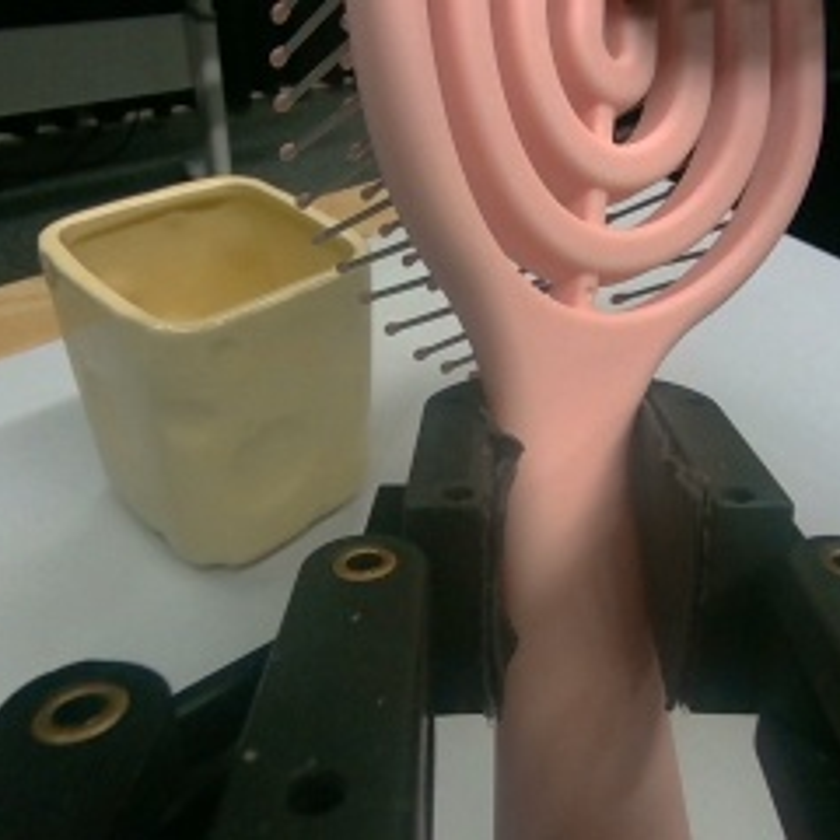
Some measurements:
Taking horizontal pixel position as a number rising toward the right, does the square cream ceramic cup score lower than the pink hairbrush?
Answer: yes
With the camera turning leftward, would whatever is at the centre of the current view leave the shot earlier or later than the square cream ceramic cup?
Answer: earlier
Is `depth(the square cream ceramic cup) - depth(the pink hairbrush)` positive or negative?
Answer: positive
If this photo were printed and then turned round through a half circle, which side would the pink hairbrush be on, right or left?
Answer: left
